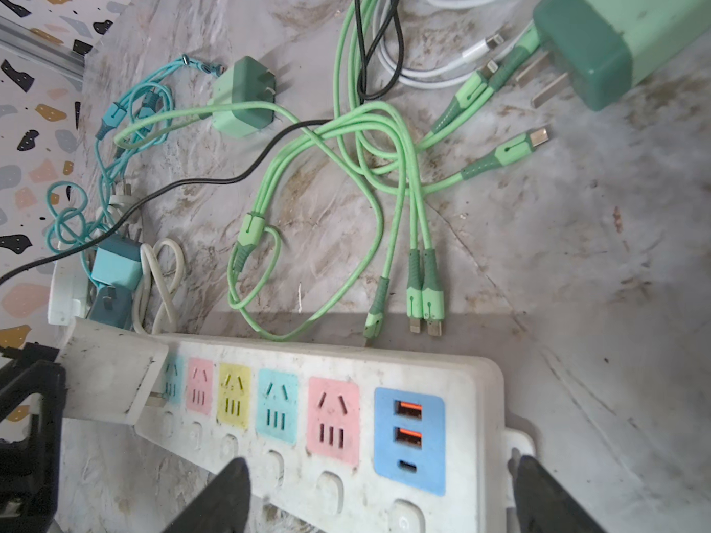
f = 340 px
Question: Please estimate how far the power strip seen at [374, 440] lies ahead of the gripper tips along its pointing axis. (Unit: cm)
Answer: approx. 3.8 centimetres

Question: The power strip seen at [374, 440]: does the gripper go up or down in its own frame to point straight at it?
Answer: down

